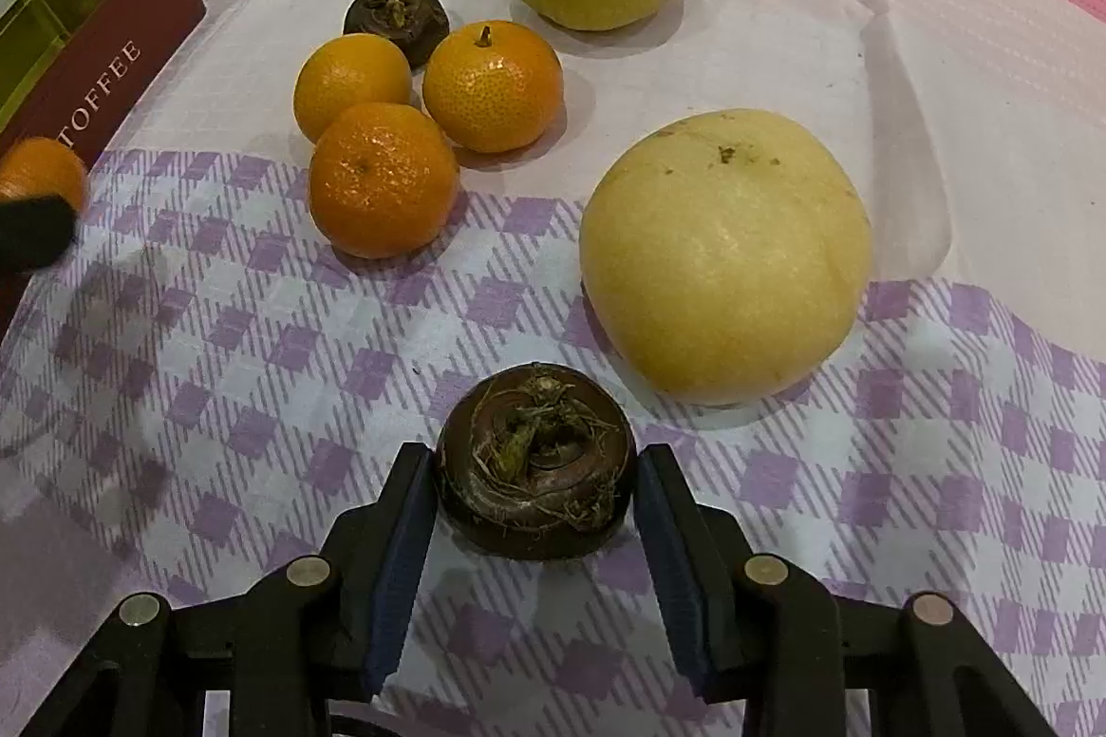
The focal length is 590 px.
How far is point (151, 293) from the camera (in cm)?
16.5
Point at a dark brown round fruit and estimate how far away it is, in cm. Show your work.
Position in the image: (534, 452)
Edge pixels: (438, 461), (635, 461)
Span in the image = 635 - 438 = 197 px
Physical span ≈ 3.9 cm
Depth = focal length × physical span / span in the image = 590 × 3.9 / 197 = 11.7 cm
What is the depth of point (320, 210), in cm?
14.1
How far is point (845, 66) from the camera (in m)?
0.174
